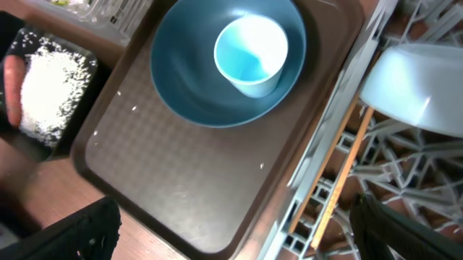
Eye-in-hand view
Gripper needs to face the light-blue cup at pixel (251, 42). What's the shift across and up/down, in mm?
right by 25 millimetres / up by 48 millimetres
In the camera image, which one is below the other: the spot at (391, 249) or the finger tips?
the spot at (391, 249)
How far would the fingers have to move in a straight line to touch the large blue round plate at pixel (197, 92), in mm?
approx. 265 millimetres
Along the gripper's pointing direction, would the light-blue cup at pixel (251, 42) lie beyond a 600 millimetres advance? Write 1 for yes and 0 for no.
0
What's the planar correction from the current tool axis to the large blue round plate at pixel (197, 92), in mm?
left by 48 millimetres / down by 23 millimetres
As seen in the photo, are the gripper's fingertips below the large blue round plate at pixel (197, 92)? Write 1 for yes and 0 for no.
1
